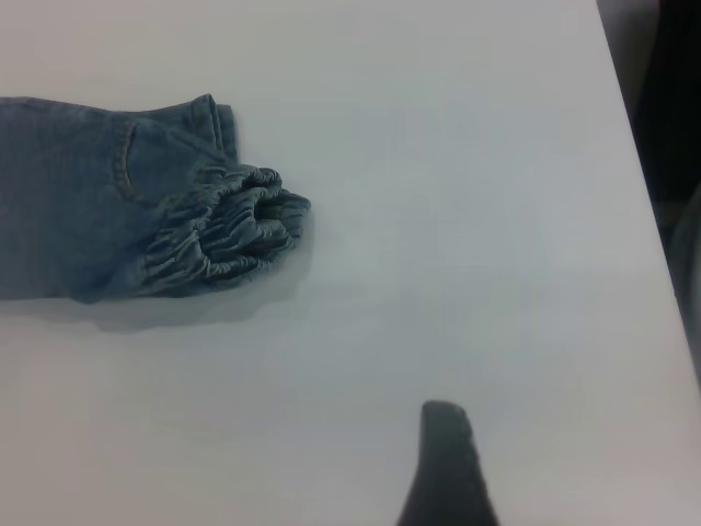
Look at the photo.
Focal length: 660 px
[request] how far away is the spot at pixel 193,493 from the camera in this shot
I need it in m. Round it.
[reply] 0.42 m
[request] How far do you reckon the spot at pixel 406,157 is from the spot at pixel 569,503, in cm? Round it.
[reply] 29 cm
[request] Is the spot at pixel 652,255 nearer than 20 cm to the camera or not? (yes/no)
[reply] No
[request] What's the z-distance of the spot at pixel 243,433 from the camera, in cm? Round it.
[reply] 44 cm
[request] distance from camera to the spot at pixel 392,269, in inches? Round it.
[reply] 19 in
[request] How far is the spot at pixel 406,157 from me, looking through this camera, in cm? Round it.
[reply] 55 cm
